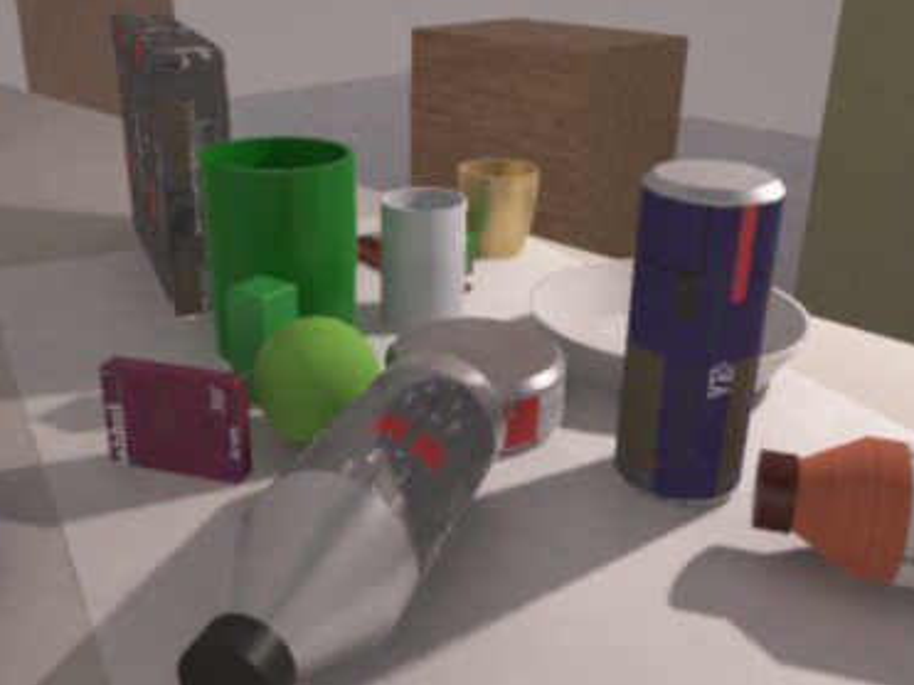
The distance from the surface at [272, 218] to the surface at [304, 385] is 10.3 cm.
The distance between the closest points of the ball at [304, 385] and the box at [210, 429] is 1.4 cm.
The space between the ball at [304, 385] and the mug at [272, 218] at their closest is 3.9 cm.
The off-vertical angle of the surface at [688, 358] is 0°.
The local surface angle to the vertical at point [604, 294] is 30°.
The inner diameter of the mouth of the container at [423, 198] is 4.6 cm.
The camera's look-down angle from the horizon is 24°.
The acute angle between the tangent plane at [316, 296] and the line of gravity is 1°.
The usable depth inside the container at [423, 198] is 6.8 cm.
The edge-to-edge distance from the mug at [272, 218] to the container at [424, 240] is 2.0 cm.
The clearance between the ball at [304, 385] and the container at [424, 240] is 9.6 cm.
